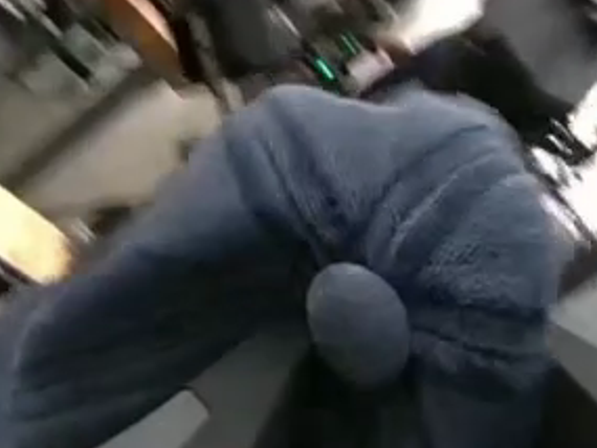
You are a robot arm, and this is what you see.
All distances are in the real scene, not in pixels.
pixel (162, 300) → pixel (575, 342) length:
5.8 cm
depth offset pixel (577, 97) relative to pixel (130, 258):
17.0 cm
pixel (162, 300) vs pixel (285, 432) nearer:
pixel (285, 432)
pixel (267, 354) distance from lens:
8.5 cm
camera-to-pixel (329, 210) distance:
9.2 cm
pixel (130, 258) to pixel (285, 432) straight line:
3.8 cm
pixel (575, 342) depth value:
8.7 cm
